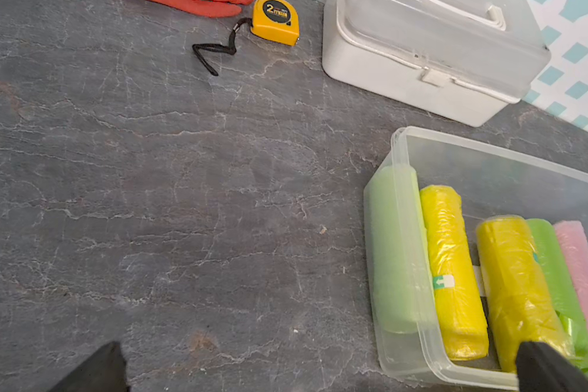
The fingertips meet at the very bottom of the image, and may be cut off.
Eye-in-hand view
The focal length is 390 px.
The bright green roll at pixel (x=548, y=253) sits 410 mm from the gripper's fingertips.
Looking through the camera, the storage box at pixel (x=431, y=33) is about 438 mm away.
To bring the tool in line with the storage box at pixel (x=431, y=33), nudge it right.
